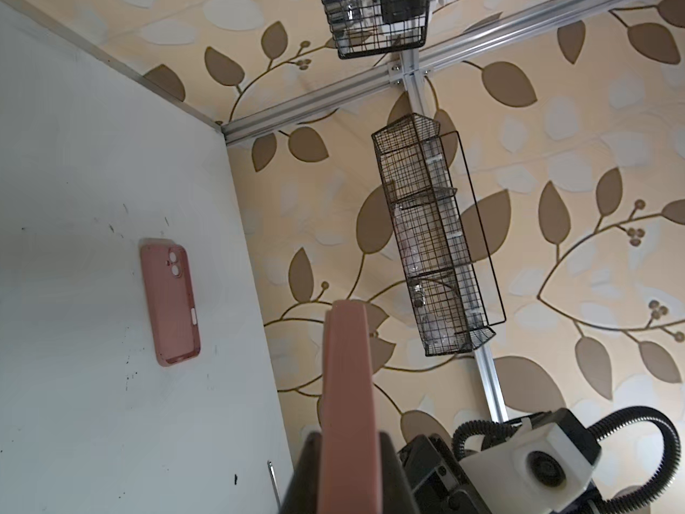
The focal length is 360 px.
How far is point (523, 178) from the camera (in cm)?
69.4
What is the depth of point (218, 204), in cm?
67.2
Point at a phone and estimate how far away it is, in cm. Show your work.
Position in the image: (164, 257)
Edge pixels: (161, 242), (180, 360)
Size in the image = √((180 − 161)² + (360 − 242)²) = 120 px
True size ≈ 15.1 cm
Depth = focal length × true size ÷ size in the image = 360 × 15.1 ÷ 120 = 45.3 cm
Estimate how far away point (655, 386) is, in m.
0.637
